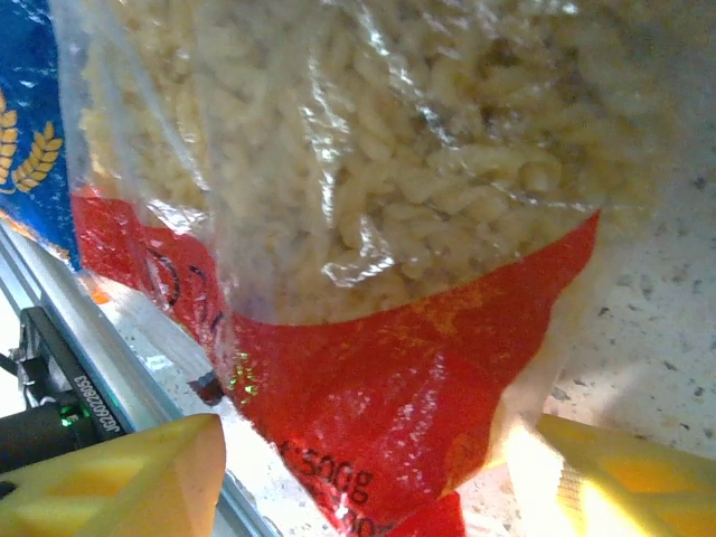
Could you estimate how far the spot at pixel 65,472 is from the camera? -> Roughly 2.6 inches.
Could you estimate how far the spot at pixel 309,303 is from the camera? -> Roughly 3.2 inches.
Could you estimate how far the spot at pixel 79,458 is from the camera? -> Roughly 2.8 inches.
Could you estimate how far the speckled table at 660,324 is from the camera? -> Roughly 3.1 inches.
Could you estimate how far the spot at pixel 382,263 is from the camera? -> Roughly 2.9 inches.
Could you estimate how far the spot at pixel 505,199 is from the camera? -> Roughly 2.7 inches.
